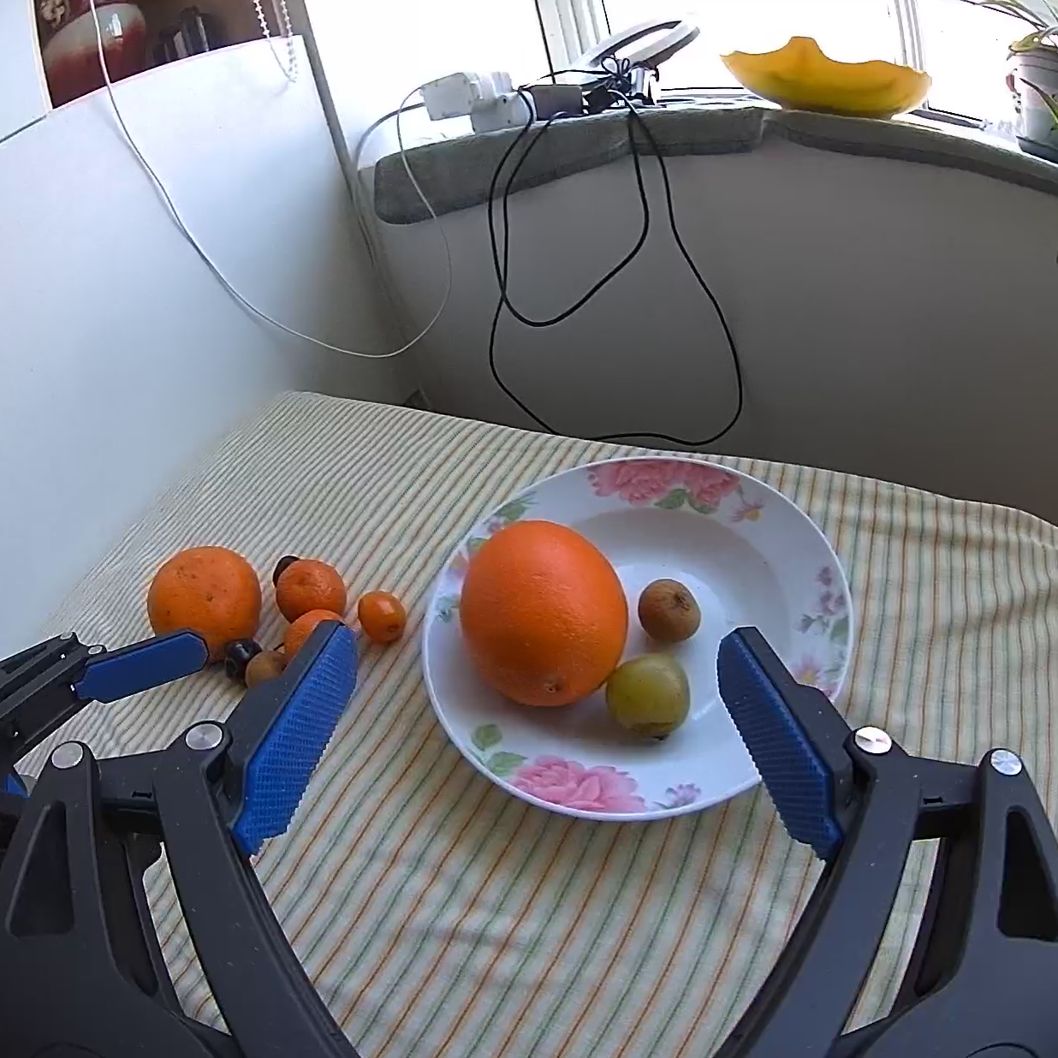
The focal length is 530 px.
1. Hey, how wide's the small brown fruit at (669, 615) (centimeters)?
2.5 centimetres
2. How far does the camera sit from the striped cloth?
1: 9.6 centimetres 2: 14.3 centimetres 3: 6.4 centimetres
2
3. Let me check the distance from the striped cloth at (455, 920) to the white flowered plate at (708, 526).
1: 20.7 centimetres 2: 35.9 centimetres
1
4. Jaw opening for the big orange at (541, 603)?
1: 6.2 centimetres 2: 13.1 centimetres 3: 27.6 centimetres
1
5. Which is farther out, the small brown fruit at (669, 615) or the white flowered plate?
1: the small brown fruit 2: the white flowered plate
2
